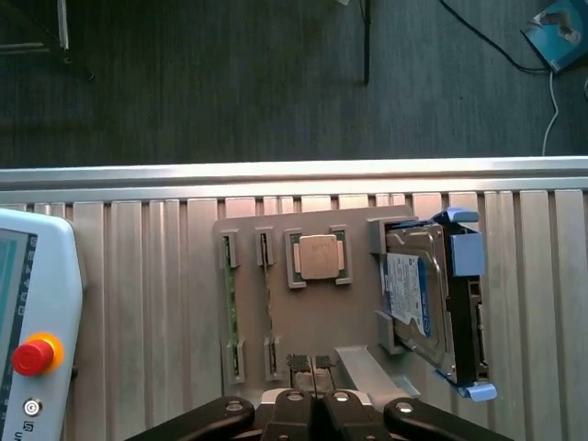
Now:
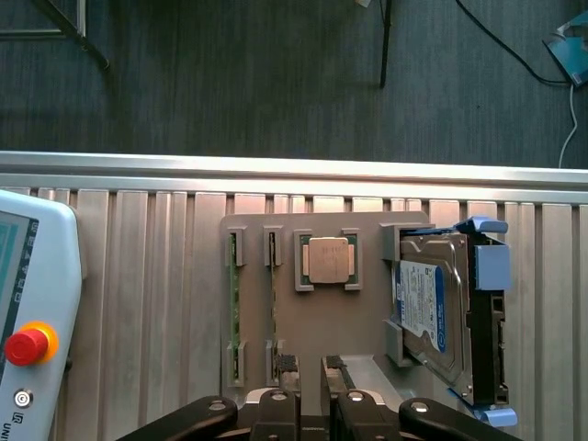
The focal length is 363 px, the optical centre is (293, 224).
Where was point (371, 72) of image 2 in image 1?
[355, 69]
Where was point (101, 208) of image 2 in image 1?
[97, 219]
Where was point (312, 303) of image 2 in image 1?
[306, 299]
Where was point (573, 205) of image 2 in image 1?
[549, 190]
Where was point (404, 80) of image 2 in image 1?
[388, 75]
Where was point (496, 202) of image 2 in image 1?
[476, 192]
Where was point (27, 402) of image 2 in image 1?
[36, 411]
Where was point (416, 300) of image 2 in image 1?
[403, 290]
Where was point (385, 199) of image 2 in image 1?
[370, 195]
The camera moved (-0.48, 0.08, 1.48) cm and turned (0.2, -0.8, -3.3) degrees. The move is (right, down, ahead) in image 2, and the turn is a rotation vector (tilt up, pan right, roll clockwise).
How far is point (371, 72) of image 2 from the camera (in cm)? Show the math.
Same point in image 1: (355, 69)
Lens distortion: small
Without the rotation = (355, 69) rotated by (-0.2, 0.8, 3.3) degrees = (369, 74)
Disparity in x = 369 − 371 = -2 px, too small to triangulate
Depth by eye ≈ 125.4 cm
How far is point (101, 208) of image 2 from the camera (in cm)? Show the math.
Same point in image 1: (97, 219)
Lens distortion: small
Without the rotation = (97, 219) rotated by (-0.2, 0.8, 3.3) degrees = (104, 209)
Disparity in x = 104 − 101 = 3 px, too small to triangulate
Depth by eye ≈ 36.5 cm
